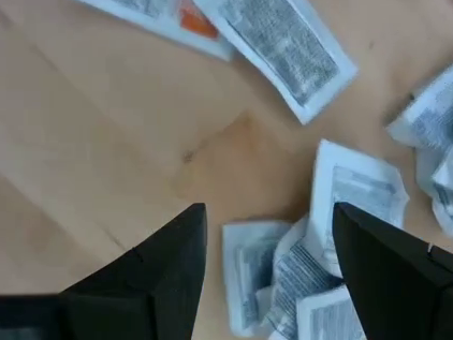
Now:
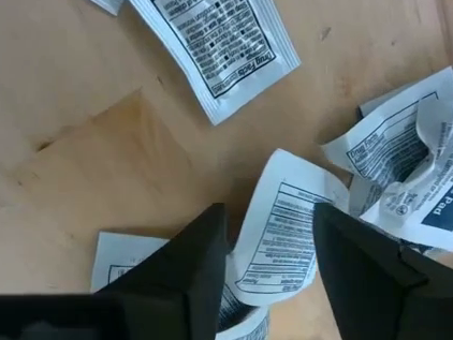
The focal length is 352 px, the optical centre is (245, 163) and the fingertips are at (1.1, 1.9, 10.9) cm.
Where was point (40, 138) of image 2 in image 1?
[185, 151]
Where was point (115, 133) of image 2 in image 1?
[235, 144]
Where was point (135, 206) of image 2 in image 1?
[253, 198]
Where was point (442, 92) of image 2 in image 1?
out of view
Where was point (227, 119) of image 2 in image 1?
[312, 119]
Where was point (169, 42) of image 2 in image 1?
[265, 72]
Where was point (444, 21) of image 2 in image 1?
out of view
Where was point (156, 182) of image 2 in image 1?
[266, 177]
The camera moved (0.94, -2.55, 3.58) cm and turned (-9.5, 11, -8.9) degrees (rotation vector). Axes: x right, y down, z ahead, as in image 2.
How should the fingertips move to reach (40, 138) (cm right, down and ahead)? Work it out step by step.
Same point in image 1: (185, 151)
Lens distortion: small
With the camera's turn undone = (185, 151) rotated by (9.5, -11, 8.9) degrees = (118, 74)
Disparity in x = 118 - 40 = 78 px
Pixels from centre = 118 - 245 = -127 px
Depth = (focal length · move right - pixels from centre · move ahead) / disparity = (352 · 0.94 - (-127) · 3.58) / 78 = (330.88 - (-454.66)) / 78 = 785.54 / 78 = 10.1 cm
Right of the camera = (x - centre x) · depth / focal length = (40 - 245) · 10.1 / 352 = -5.9 cm
Down from the camera = (y - centre y) · depth / focal length = (138 - 163) · 10.1 / 352 = -0.7 cm
From the fingertips = (right, down, depth) - fingertips = (-5.9, -0.7, 10.1) - (1.1, 1.9, 10.9) = (-7.0, -2.6, -0.8) cm
Would the fingertips close on that exact spot? no
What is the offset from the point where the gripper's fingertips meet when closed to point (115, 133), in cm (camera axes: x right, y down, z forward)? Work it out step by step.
Same point in image 1: (235, 144)
Lens distortion: small
With the camera's turn undone = (235, 144) rotated by (9.5, -11, 8.9) degrees = (173, 76)
Disparity in x = 173 - 115 = 58 px
Pixels from centre = 173 - 245 = -72 px
Depth = (focal length · move right - pixels from centre · move ahead) / disparity = (352 · 0.94 - (-72) · 3.58) / 58 = (330.88 - (-257.76)) / 58 = 588.64 / 58 = 10.1 cm
Right of the camera = (x - centre x) · depth / focal length = (115 - 245) · 10.1 / 352 = -3.7 cm
Down from the camera = (y - centre y) · depth / focal length = (133 - 163) · 10.1 / 352 = -0.9 cm
From the fingertips = (right, down, depth) - fingertips = (-3.7, -0.9, 10.1) - (1.1, 1.9, 10.9) = (-4.8, -2.8, -0.8) cm
Would the fingertips close on that exact spot? no
